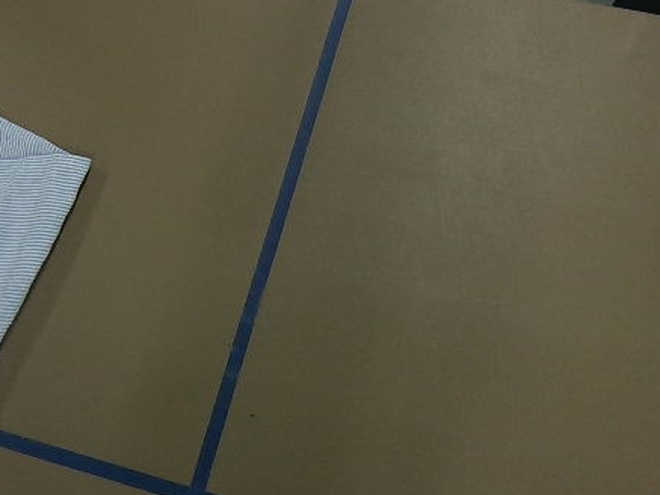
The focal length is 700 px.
please estimate depth for the spot at column 114, row 441
Answer: around 441 mm
Roughly how far is the spot at column 548, row 106 from the spot at column 515, row 298 in the actual scene?
Answer: around 139 mm
Tell me the distance from the viewpoint to the spot at column 252, row 234.
Answer: around 475 mm
Less than 200 mm from the camera: is that where the spot at column 515, row 298 is? (Y/N)
Answer: N
Estimate depth: the spot at column 548, row 106.
Answer: around 495 mm
Estimate depth: the spot at column 236, row 344.
Answer: around 456 mm
If I'm looking through this camera, how far away is the spot at column 195, row 246?
Answer: around 474 mm
